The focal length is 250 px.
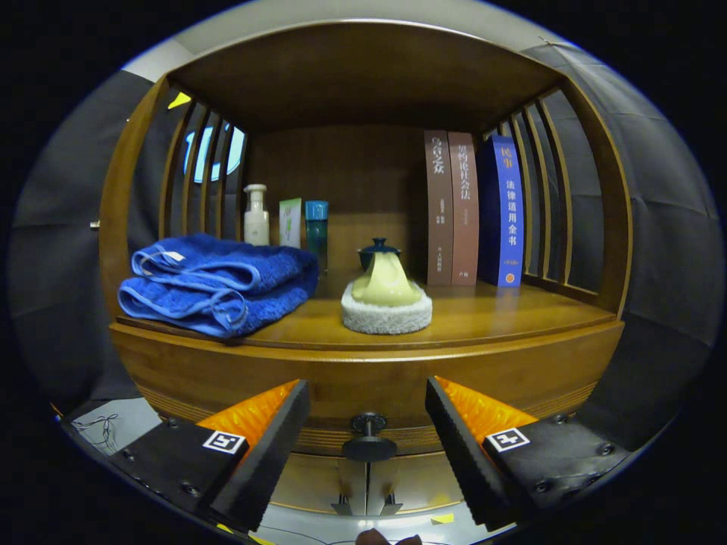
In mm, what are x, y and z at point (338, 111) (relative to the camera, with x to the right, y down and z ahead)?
(-52, -374, 398)

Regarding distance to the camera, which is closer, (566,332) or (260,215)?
(566,332)

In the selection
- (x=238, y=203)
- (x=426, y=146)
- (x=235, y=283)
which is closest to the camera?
(x=235, y=283)

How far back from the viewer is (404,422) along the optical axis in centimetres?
14.7

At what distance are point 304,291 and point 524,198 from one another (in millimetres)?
380

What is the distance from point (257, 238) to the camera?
1.264 ft

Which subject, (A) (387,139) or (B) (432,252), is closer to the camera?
(B) (432,252)

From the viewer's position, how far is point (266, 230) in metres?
0.400

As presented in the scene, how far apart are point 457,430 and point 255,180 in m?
0.577

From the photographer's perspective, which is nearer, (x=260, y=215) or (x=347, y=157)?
(x=260, y=215)

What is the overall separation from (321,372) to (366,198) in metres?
0.425

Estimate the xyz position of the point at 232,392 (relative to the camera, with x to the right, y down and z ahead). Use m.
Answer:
(-0.099, 0.101, 0.145)

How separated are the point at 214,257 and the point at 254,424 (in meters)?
0.190

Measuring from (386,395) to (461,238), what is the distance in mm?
276

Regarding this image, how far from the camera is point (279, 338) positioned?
0.163 metres

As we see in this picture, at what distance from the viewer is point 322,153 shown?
0.472 meters

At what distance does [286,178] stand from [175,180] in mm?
250

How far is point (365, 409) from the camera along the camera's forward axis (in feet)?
0.477

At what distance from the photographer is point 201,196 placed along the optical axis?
33.0 cm

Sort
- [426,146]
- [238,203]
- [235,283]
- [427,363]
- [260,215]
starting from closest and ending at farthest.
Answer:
[427,363] < [235,283] < [426,146] < [260,215] < [238,203]

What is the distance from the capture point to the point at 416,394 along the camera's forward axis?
0.144 m

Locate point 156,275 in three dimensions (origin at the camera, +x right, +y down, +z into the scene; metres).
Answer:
(-0.197, 0.000, 0.174)

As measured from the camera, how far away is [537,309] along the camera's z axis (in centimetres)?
21.2
